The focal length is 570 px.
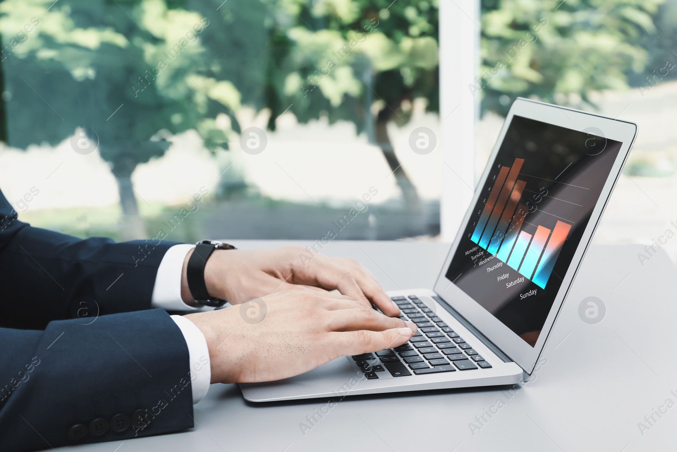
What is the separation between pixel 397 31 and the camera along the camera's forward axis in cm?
314

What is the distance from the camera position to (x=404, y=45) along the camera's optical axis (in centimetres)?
316

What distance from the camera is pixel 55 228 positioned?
3.40 meters

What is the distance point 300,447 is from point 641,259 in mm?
971

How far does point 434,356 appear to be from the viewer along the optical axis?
75 centimetres

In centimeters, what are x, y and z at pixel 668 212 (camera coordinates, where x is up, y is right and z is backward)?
(7, 179, -306)

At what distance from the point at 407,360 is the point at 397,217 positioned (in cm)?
269

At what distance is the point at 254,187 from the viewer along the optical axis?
11.0 ft

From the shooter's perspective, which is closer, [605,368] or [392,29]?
[605,368]

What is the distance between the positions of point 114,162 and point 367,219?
1550 millimetres

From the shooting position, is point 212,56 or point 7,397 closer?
point 7,397

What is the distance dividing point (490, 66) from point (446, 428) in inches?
105

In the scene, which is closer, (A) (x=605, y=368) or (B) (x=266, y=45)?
(A) (x=605, y=368)

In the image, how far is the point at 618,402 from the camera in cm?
68

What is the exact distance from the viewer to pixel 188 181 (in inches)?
132

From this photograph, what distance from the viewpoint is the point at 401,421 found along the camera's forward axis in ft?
2.07

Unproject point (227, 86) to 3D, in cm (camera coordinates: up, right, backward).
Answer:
(81, -64, -326)

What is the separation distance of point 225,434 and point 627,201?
3.01 meters

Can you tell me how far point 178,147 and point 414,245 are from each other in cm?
228

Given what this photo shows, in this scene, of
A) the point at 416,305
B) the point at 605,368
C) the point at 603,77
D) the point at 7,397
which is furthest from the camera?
the point at 603,77

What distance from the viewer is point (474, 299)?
35.4 inches

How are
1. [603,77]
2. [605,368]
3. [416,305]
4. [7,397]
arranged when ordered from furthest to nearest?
[603,77]
[416,305]
[605,368]
[7,397]

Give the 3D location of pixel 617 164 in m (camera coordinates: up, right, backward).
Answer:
(0.08, 0.34, -0.70)
